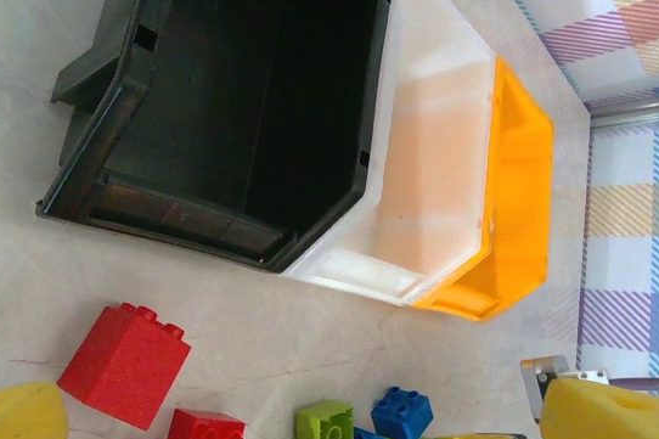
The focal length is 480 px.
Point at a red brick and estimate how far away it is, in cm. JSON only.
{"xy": [125, 362], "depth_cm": 19.0}
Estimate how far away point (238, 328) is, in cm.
26.8
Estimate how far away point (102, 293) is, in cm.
21.5
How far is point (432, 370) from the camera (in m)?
0.409
